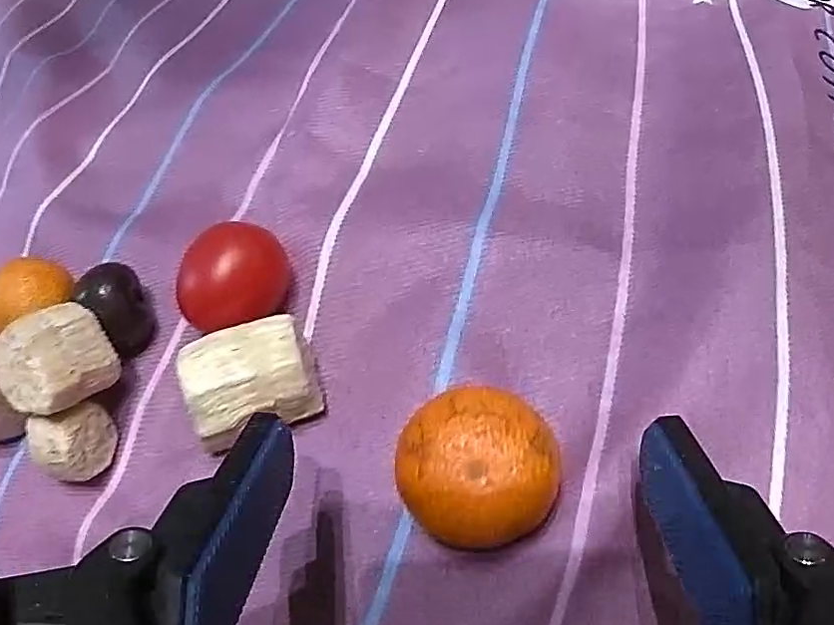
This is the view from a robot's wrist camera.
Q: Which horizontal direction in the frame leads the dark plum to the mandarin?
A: right
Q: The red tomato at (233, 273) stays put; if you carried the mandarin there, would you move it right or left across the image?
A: left
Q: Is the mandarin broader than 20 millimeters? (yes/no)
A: yes
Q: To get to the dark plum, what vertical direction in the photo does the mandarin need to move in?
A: up
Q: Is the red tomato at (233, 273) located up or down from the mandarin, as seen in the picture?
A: up
